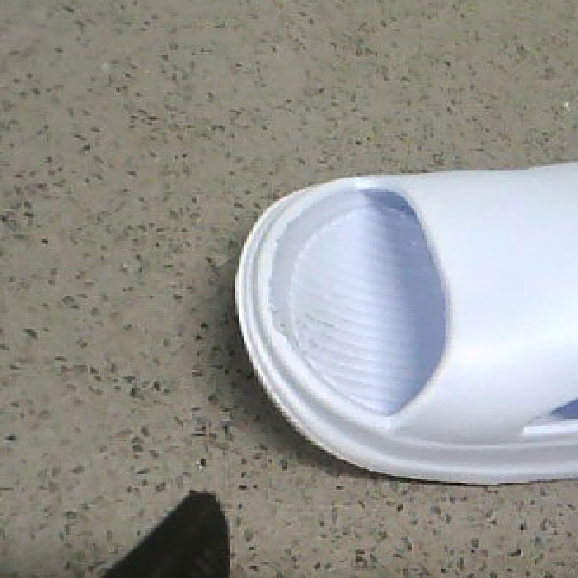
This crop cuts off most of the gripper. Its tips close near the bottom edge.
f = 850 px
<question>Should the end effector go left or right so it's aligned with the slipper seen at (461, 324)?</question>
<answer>right</answer>
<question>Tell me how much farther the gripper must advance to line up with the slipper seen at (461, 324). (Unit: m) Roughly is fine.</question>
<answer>0.10</answer>
